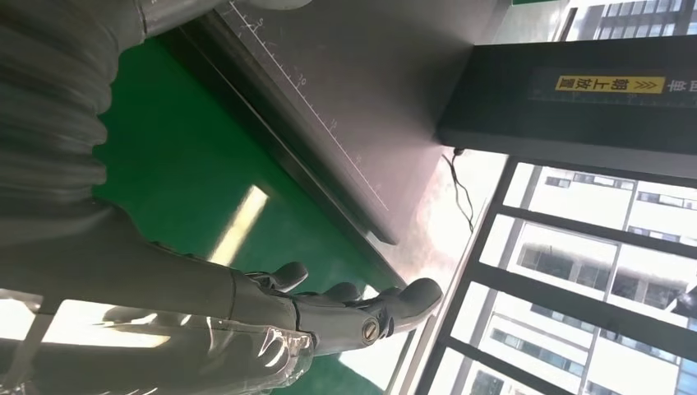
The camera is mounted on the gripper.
Operator: In this picture, how far from the camera is pixel (x=680, y=108)? In inches, please. Return JSON.
Robot: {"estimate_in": 9.3}
Operator: What's the distance to pixel (x=115, y=174) from the camera position? In inches, please. Return JSON.
Robot: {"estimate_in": 8.3}
Operator: Any idea how far pixel (x=115, y=174) is from pixel (x=680, y=108)? In inches, please. Return JSON.
Robot: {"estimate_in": 13.9}
Operator: Is pixel (x=678, y=137) out past 20 in from the camera? Return JSON.
Robot: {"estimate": false}
